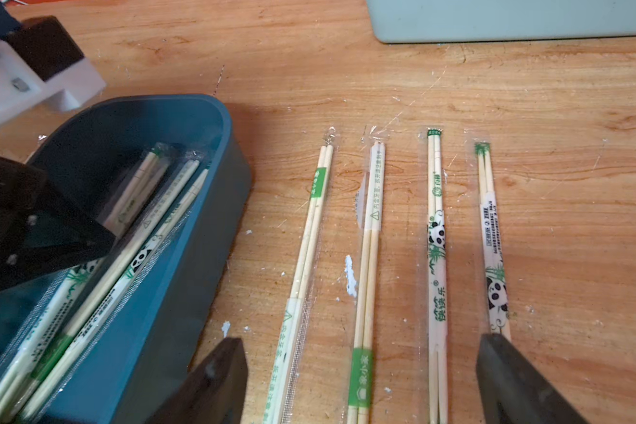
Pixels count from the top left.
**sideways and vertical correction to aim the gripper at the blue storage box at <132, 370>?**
Left 11.4 cm; down 6.7 cm

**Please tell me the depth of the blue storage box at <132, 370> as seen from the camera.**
15.9 cm

